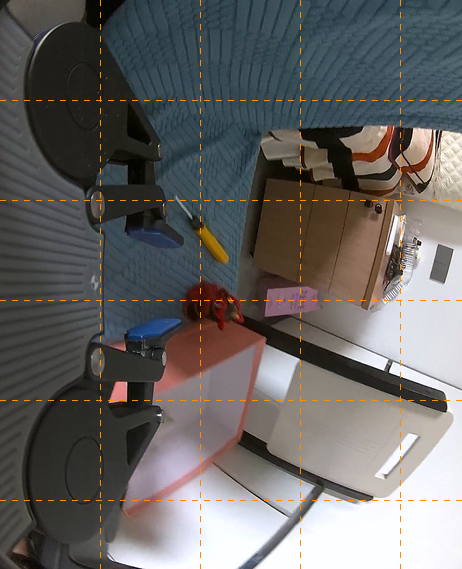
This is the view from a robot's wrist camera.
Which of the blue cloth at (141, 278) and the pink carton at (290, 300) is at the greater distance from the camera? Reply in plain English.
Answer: It would be the pink carton.
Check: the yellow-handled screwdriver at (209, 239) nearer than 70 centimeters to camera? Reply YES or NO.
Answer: YES.
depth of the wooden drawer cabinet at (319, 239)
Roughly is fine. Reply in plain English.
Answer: It's roughly 100 centimeters from the lens.
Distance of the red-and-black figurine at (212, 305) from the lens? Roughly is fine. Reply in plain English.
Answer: I'd say 43 centimeters.
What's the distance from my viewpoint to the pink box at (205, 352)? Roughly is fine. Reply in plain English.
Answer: 41 centimeters from the camera.
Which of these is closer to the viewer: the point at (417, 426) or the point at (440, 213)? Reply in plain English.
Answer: I'd say the point at (417, 426).
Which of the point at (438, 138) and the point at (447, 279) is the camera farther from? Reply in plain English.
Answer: Probably the point at (447, 279).
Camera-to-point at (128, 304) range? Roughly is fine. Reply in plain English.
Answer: About 37 centimeters from the camera.
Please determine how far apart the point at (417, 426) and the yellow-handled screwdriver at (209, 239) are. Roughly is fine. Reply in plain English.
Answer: Estimated: 52 centimeters.
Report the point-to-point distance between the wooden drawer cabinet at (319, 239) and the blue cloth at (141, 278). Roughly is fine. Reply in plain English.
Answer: Best guess: 79 centimeters.
